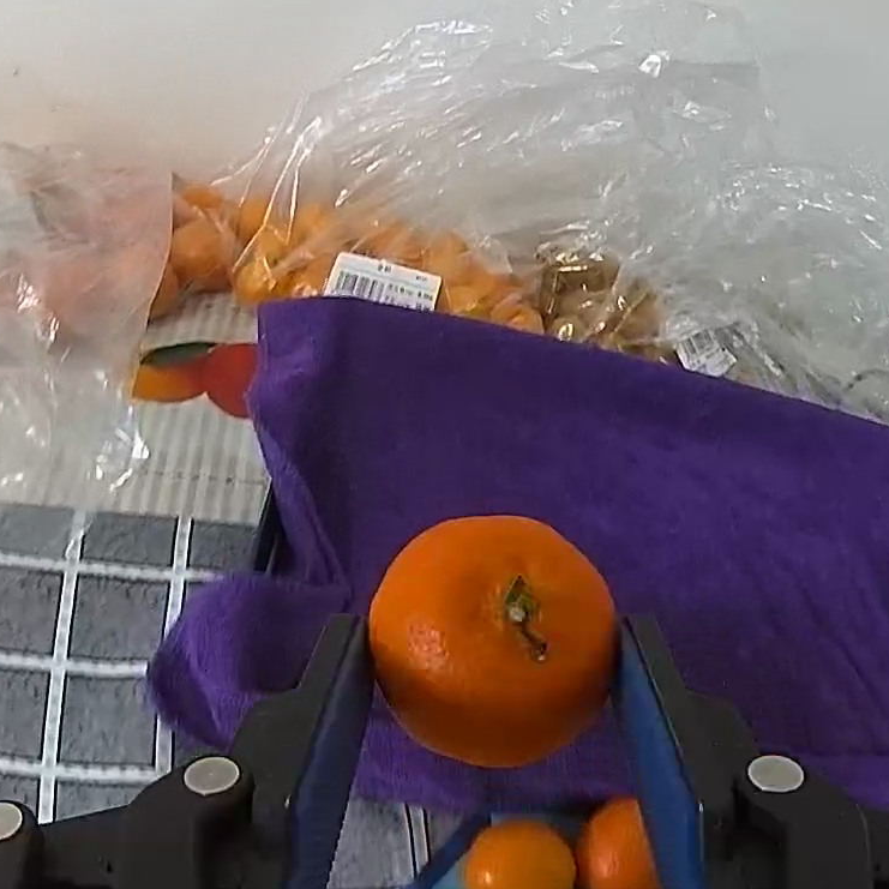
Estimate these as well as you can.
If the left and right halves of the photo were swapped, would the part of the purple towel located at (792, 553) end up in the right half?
no
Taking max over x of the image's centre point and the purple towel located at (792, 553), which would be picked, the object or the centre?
the object
